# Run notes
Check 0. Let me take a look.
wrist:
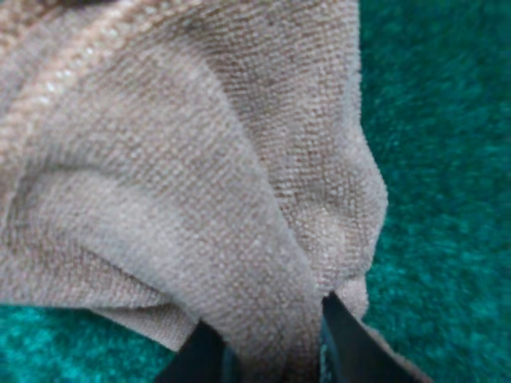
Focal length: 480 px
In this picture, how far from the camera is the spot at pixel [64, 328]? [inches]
7 inches
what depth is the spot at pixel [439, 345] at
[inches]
7 inches
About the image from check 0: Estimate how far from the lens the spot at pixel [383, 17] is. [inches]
6 inches
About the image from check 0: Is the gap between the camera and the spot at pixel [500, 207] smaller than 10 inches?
yes
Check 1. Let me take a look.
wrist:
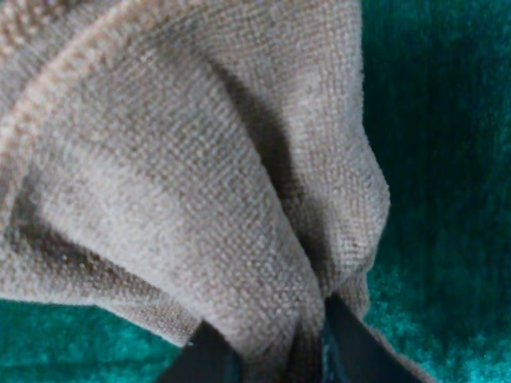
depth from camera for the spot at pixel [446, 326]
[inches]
11 inches
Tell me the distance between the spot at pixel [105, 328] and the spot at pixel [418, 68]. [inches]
8 inches
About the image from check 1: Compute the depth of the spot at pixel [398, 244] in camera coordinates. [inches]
10 inches
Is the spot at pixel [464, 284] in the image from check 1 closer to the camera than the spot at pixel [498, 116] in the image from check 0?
no
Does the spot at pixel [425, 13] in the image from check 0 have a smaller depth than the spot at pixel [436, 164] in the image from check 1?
yes
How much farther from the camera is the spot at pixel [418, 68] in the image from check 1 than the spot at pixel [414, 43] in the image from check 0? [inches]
3 inches
